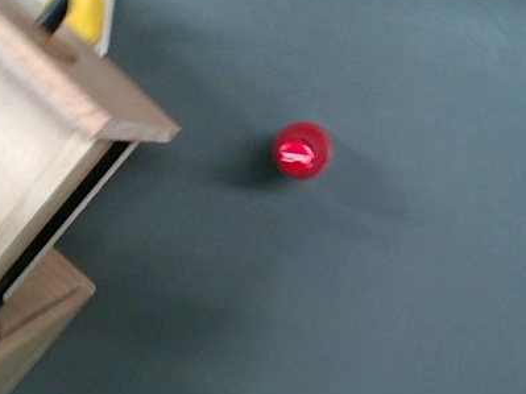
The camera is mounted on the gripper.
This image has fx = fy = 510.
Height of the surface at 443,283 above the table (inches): 0.0
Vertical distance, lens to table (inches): 23.0
